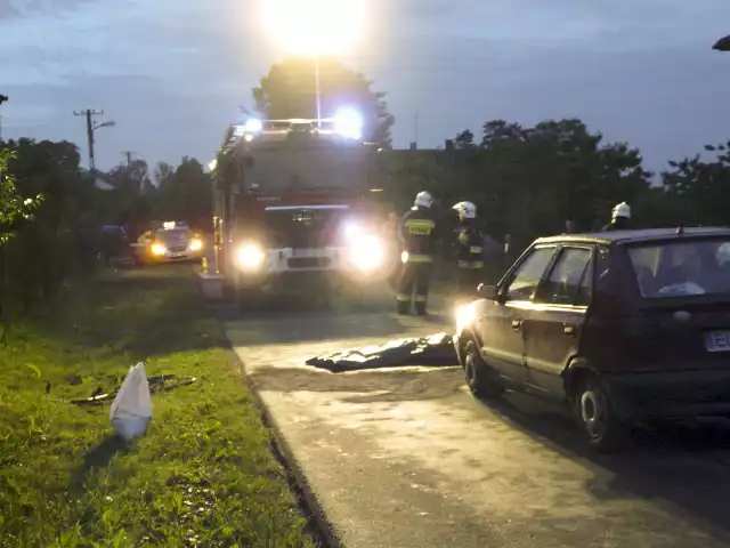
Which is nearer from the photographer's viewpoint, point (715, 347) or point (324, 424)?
point (715, 347)

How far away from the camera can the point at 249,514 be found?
19.7ft

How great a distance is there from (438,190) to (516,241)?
719 cm

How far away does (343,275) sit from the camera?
18031 millimetres

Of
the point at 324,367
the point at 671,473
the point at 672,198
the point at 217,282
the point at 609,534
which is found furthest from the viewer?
the point at 672,198

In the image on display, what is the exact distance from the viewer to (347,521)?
5.90 meters

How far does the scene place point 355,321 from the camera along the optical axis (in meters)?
16.2

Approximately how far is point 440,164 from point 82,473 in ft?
90.8

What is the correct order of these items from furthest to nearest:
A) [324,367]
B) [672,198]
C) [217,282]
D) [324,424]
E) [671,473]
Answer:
[672,198] → [217,282] → [324,367] → [324,424] → [671,473]

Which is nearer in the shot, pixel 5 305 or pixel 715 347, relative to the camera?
pixel 715 347

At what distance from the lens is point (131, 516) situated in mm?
5984

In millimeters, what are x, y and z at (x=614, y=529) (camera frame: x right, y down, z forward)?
(1261, 1289, 5598)

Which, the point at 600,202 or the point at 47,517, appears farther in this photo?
the point at 600,202

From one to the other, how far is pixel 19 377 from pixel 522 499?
22.8 feet

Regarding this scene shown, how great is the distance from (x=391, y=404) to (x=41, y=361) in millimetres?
5180

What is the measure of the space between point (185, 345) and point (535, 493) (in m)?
8.34

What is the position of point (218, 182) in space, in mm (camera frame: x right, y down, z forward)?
(-2715, -1701, 20500)

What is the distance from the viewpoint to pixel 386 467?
7.16 m

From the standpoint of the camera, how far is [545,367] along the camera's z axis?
789cm

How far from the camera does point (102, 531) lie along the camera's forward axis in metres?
5.72

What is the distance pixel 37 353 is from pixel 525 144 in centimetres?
1945

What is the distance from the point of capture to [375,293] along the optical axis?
70.7 ft

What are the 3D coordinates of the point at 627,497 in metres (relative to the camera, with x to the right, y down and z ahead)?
(1.48, 1.25, 6.21)
